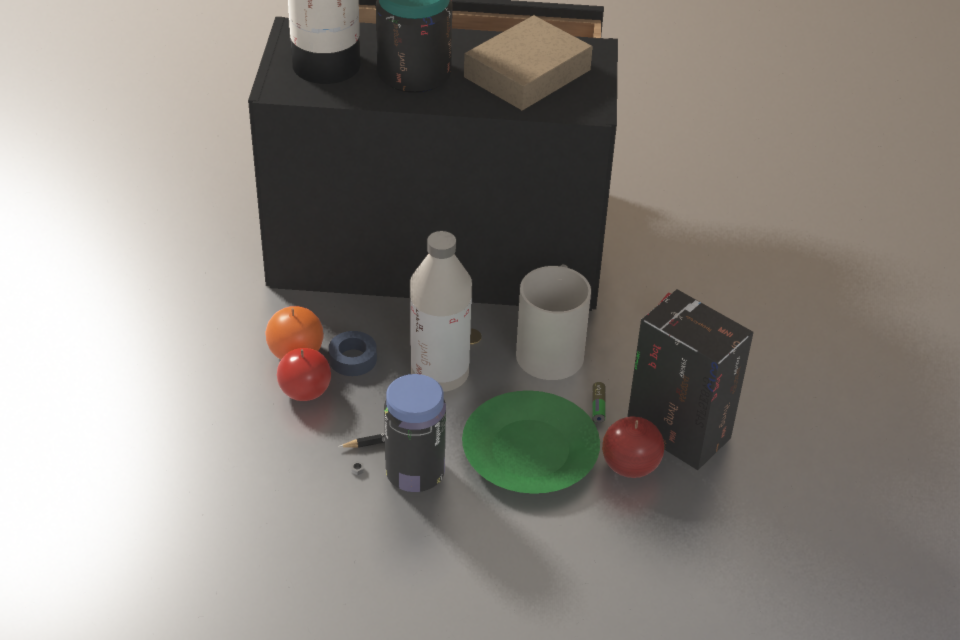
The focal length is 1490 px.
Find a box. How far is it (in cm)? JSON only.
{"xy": [689, 376], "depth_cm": 153.5}
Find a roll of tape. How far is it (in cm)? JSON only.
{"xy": [352, 363], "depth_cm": 168.4}
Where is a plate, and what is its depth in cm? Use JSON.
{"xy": [531, 442], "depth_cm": 162.5}
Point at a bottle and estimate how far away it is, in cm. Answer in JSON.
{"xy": [441, 314], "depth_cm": 160.0}
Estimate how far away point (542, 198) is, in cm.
167.5
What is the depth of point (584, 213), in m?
1.685
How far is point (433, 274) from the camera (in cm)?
158.1
